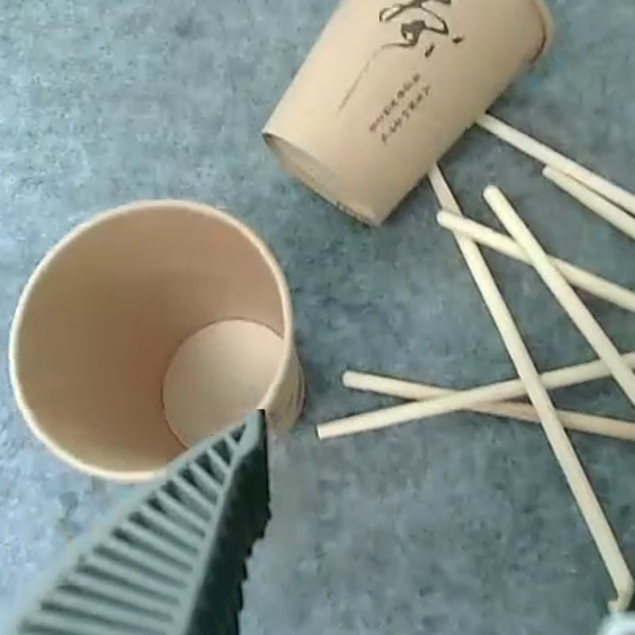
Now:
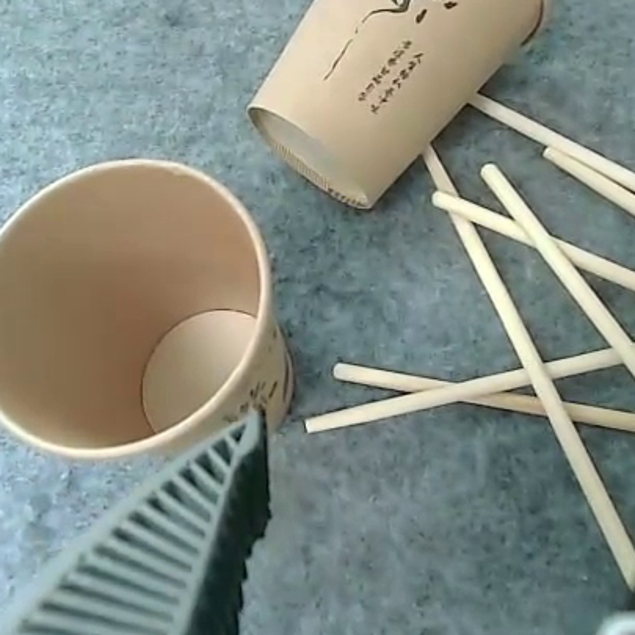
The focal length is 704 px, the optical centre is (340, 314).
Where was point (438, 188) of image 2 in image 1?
[442, 207]
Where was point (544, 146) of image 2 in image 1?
[544, 164]
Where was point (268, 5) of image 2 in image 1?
[276, 15]
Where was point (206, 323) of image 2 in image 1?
[221, 333]
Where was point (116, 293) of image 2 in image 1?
[143, 316]
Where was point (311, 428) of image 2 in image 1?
[322, 434]
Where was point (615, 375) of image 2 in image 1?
[604, 385]
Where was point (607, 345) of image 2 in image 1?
[597, 357]
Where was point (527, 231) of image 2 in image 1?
[525, 249]
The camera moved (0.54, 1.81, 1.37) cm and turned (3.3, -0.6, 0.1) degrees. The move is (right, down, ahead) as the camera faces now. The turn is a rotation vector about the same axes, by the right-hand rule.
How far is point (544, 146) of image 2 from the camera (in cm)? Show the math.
Same point in image 1: (544, 164)
Lens distortion: small
Without the rotation = (544, 164) rotated by (-3.3, 0.6, -0.1) degrees = (550, 205)
Parallax in y = 205 − 146 = 59 px
Pixels from centre = 205 − 314 = -109 px
Depth = (focal length × move down − pixels from centre × move ahead) ÷ parallax = (704 × 1.81 − (-109) × 1.37) ÷ 59 = (1274.24 − (-149.33)) ÷ 59 = 1423.57 ÷ 59 = 24.1 cm
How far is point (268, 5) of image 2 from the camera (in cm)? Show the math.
Same point in image 1: (276, 15)
Lens distortion: small
Without the rotation = (276, 15) rotated by (-3.3, 0.6, -0.1) degrees = (284, 62)
Parallax in y = 62 − 5 = 57 px
Pixels from centre = 62 − 314 = -252 px
Depth = (focal length × move down − pixels from centre × move ahead) ÷ parallax = (704 × 1.81 − (-252) × 1.37) ÷ 57 = (1274.24 − (-345.24)) ÷ 57 = 1619.48 ÷ 57 = 28.4 cm
